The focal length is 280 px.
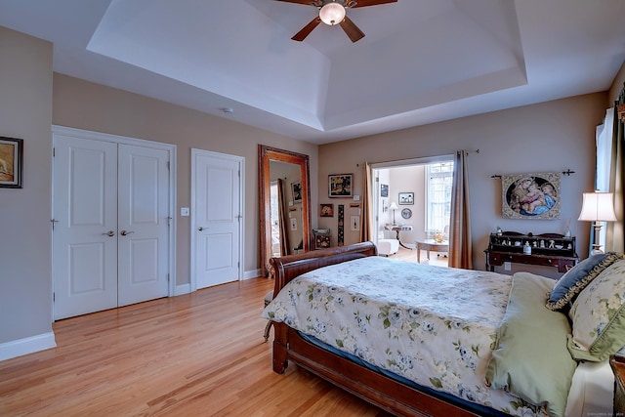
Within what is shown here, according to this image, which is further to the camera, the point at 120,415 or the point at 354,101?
the point at 354,101

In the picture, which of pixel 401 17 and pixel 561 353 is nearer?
pixel 561 353

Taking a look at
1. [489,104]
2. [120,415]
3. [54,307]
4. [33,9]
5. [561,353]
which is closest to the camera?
[561,353]

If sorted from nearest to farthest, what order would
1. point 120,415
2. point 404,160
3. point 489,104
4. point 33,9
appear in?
point 120,415 → point 33,9 → point 489,104 → point 404,160

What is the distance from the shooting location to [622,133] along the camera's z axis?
2434 mm

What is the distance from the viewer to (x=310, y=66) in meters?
4.16

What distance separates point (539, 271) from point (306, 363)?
3.78 m

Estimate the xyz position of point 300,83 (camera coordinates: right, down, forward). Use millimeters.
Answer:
(-187, -1918, 4316)

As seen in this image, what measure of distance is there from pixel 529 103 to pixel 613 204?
195 centimetres

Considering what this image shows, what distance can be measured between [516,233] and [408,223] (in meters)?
4.61

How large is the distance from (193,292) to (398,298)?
134 inches

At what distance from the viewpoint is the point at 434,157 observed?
4.73 meters

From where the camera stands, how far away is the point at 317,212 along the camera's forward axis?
21.0 feet

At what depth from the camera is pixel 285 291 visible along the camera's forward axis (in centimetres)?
216

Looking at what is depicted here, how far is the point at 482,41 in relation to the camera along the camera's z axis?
3189 mm

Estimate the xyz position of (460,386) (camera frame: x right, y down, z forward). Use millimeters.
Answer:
(684, 822, 1301)

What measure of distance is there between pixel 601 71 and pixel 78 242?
6.02 metres

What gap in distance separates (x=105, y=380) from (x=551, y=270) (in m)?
5.12

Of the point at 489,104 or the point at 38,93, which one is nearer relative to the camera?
the point at 38,93

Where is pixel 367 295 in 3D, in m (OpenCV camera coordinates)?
(0.35, 0.56, 1.81)

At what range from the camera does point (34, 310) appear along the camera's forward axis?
248 cm

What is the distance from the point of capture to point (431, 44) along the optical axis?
11.3ft

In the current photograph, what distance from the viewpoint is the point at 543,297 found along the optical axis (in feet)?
5.36
